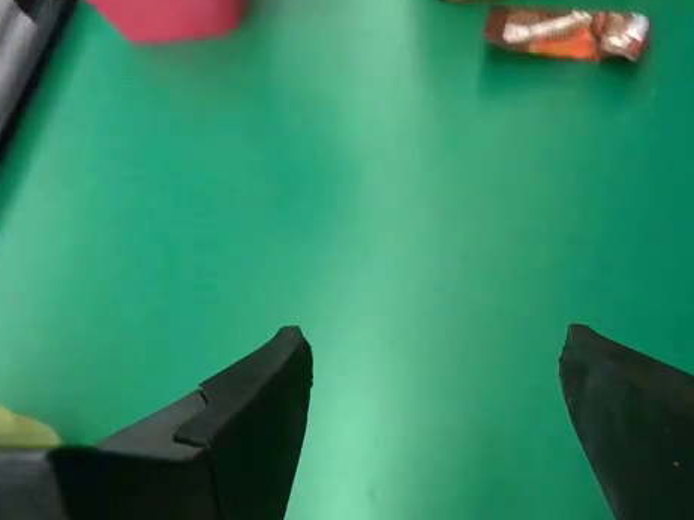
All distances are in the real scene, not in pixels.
<question>Determine the distance from the spot at pixel (x=478, y=185) to the spot at pixel (x=622, y=399).</question>
<answer>26.9 centimetres.</answer>
<question>Please report the distance between the lens and the spot at pixel (x=571, y=221).</question>
<answer>30.5 centimetres.</answer>
<question>Is the spot at pixel (x=270, y=198) farther from the camera than the spot at pixel (x=622, y=399), or is it the other way around?</question>
<answer>The spot at pixel (x=270, y=198).</answer>
